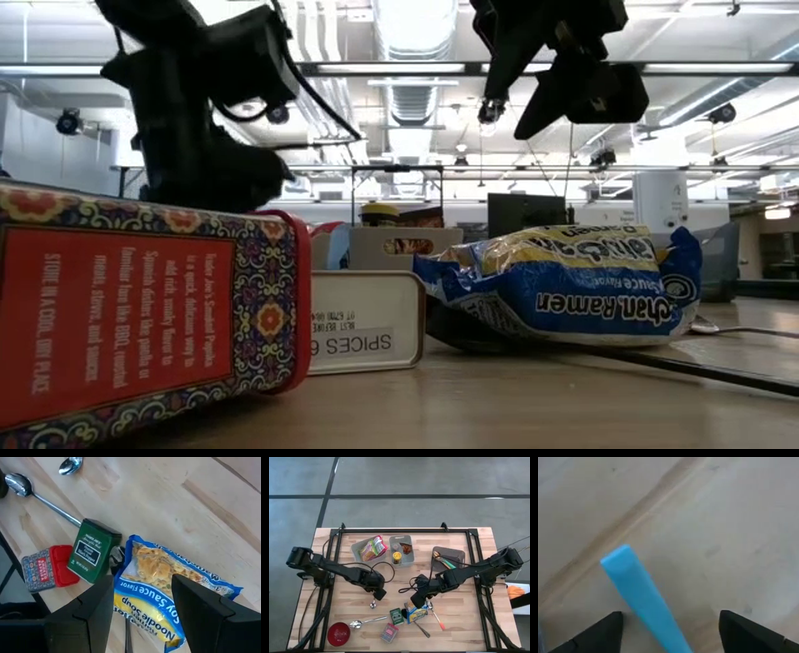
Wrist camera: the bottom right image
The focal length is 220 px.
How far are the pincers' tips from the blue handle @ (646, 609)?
1.7 cm.
